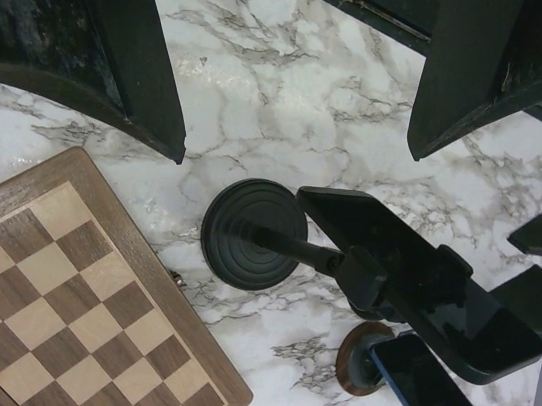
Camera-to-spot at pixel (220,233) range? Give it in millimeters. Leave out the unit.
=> 371
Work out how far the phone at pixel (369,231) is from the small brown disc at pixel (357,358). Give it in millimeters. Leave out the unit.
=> 294
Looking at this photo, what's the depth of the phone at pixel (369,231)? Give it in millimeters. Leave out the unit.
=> 225
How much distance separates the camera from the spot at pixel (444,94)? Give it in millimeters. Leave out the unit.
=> 115
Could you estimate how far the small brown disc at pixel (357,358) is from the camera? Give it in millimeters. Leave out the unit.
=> 462
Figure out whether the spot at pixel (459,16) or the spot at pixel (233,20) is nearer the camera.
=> spot at pixel (459,16)
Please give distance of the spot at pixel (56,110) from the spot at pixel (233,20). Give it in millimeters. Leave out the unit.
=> 178
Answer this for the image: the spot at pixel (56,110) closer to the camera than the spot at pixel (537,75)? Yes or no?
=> No.
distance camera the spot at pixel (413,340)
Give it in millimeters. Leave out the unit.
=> 441
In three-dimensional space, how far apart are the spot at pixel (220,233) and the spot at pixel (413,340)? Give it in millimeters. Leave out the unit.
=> 256
